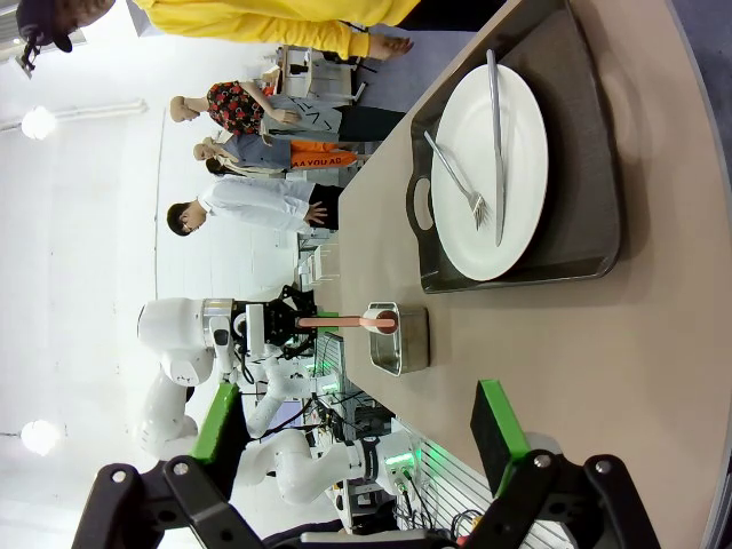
I need the actual distance from the spot at pixel (403, 238) to the spot at pixel (643, 415), not the on-screen one. Roughly is fine. Reply in plain English.
Answer: Measured in 3D, the distance from the spot at pixel (403, 238) to the spot at pixel (643, 415) is 585mm.
How long would a straight line from the spot at pixel (132, 129) to the spot at pixel (541, 118) be? Roughly is fine. Reply in plain English.
Answer: The real-world distance between the spot at pixel (132, 129) and the spot at pixel (541, 118) is approximately 4745mm.
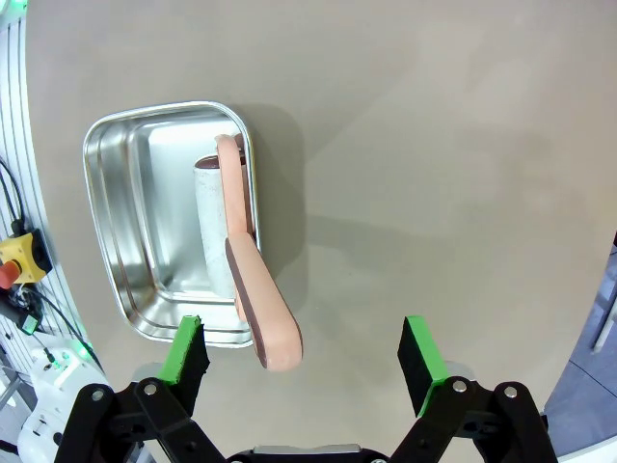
I need the actual distance from the spot at pixel (554, 351) to the spot at pixel (79, 209), not the on-screen one. Roughly is fine. Reply in plain English.
Answer: Measured in 3D, the distance from the spot at pixel (554, 351) to the spot at pixel (79, 209) is 548mm.
How long would a straight line from the spot at pixel (106, 217) to the spot at pixel (340, 154) be? Roughly is fine. Reply in plain English.
Answer: The real-world distance between the spot at pixel (106, 217) and the spot at pixel (340, 154) is approximately 188mm.
